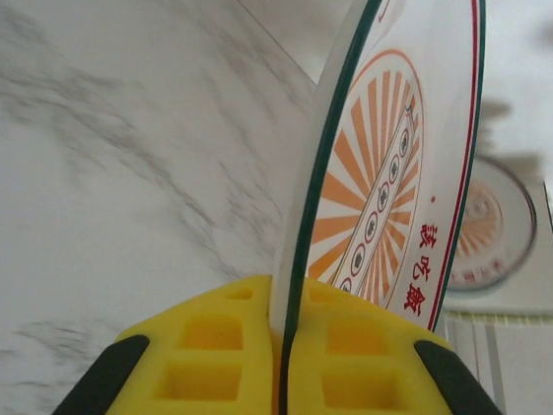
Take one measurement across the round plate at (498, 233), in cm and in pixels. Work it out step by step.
Actual size: about 17.7 cm
Opposite edges: (486, 288), (510, 172)
Size in pixels = sqrt((510 - 486)^2 + (288 - 172)^2) = 118 px
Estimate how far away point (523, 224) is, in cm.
50.8
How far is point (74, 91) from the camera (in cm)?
23.5
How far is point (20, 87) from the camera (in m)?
0.210
